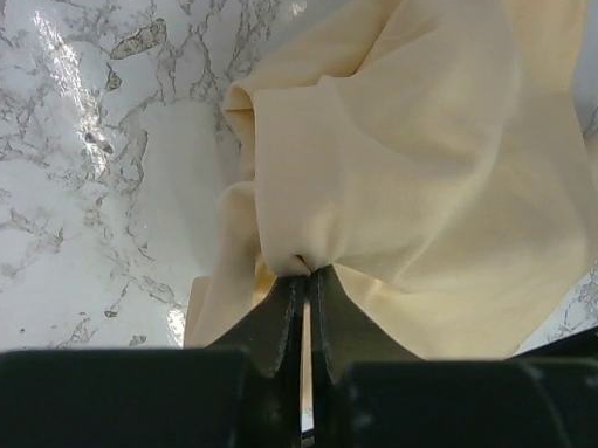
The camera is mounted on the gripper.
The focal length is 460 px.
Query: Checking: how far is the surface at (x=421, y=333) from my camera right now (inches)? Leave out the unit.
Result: 7.4
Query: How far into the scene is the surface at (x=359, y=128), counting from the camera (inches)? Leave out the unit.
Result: 6.2
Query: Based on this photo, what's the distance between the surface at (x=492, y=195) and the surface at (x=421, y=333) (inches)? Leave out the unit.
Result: 2.5
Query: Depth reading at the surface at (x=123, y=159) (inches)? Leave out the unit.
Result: 8.5
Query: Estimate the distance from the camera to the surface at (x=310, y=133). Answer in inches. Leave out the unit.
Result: 6.0
